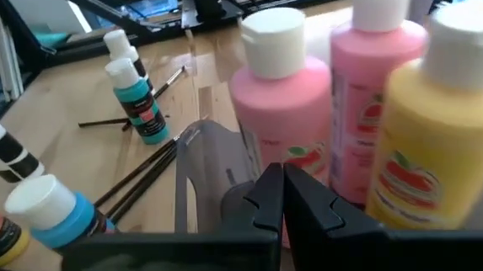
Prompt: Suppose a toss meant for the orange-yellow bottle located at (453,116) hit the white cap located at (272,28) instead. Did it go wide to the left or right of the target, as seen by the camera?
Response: left

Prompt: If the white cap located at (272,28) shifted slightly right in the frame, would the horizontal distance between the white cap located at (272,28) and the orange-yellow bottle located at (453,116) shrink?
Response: yes

